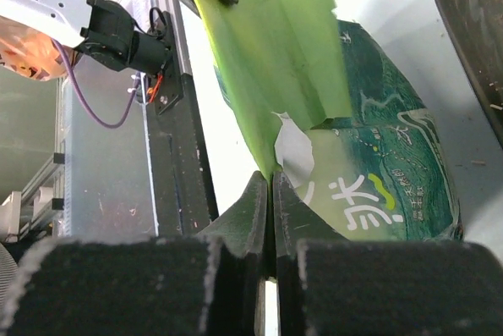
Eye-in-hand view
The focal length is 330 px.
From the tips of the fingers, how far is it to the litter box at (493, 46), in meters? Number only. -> 0.146
